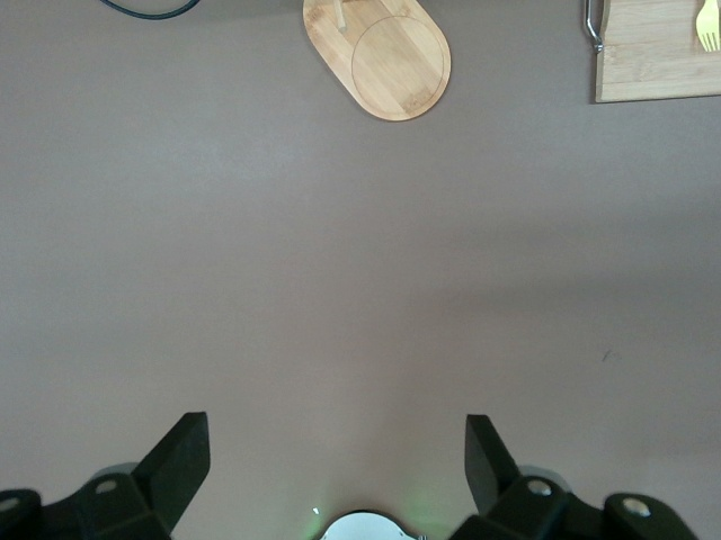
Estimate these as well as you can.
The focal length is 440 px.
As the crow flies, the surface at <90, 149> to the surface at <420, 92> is 46 cm.
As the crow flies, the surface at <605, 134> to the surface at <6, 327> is 92 cm.
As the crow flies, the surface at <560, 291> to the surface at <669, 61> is 32 cm.
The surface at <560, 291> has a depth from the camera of 63 cm.
